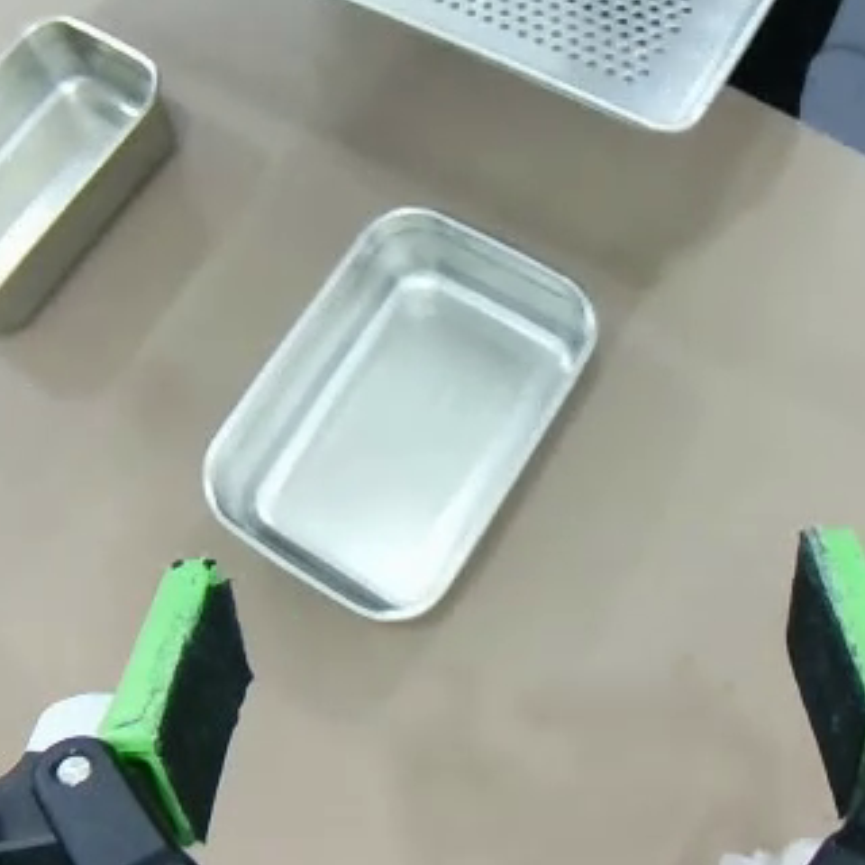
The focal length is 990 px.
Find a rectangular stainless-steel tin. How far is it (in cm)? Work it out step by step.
Location: (379, 439)
Opposite edges: (295, 571), (500, 243)
Span in pixels = sqrt((500 - 295)^2 + (571 - 243)^2) = 387 px
True span: about 19.2 cm
Depth = focal length * true span / span in pixels = 990 * 19.2 / 387 = 49.1 cm
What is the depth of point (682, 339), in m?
0.516
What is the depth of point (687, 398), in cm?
50.3
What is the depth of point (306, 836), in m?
0.426
